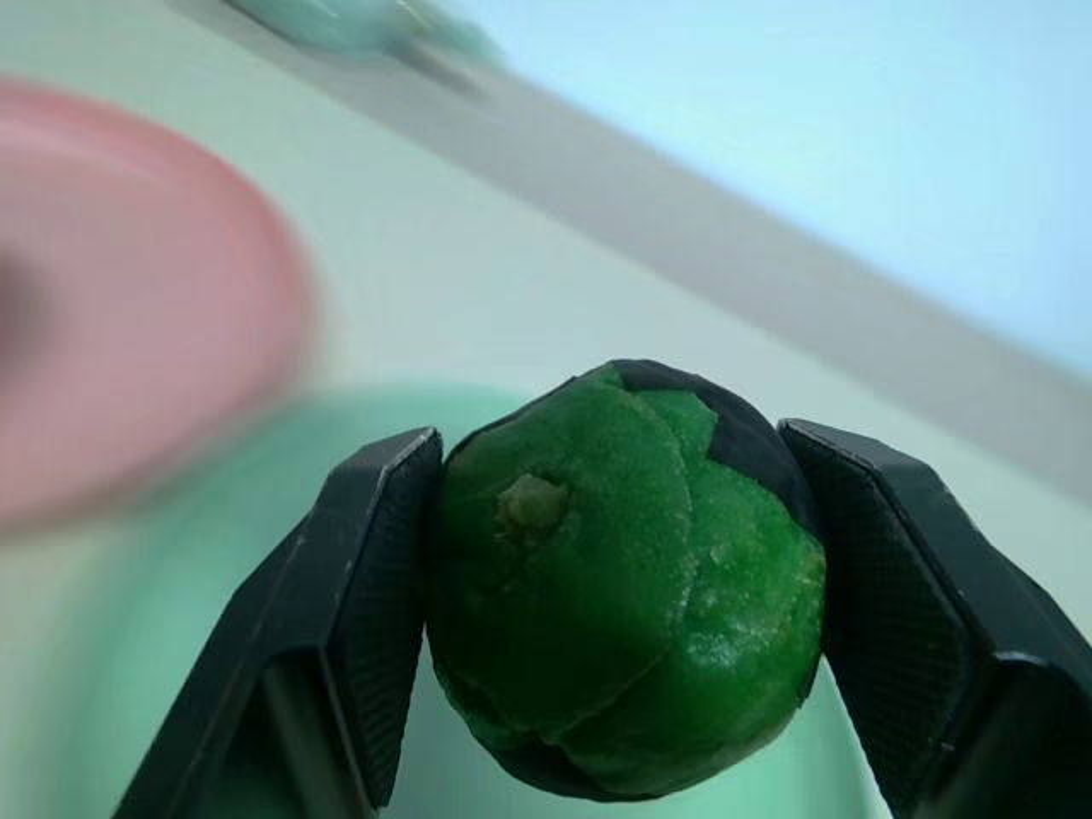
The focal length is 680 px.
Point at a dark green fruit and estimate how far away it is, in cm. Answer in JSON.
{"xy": [627, 567], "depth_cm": 6.6}
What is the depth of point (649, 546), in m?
0.067
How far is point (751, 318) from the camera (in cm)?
40.2
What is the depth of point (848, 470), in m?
0.078
